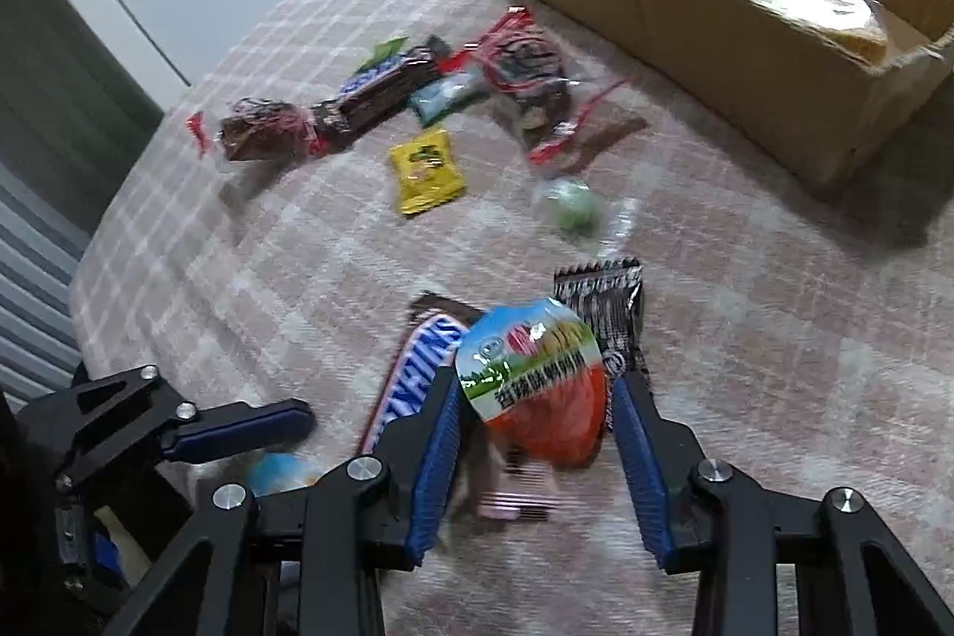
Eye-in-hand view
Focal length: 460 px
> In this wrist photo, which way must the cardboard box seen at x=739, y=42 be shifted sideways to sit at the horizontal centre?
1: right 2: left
2
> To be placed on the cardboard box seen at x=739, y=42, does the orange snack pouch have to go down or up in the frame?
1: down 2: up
2
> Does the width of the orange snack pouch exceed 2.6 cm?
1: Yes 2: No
1
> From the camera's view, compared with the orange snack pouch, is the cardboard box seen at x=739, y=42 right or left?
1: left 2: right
2
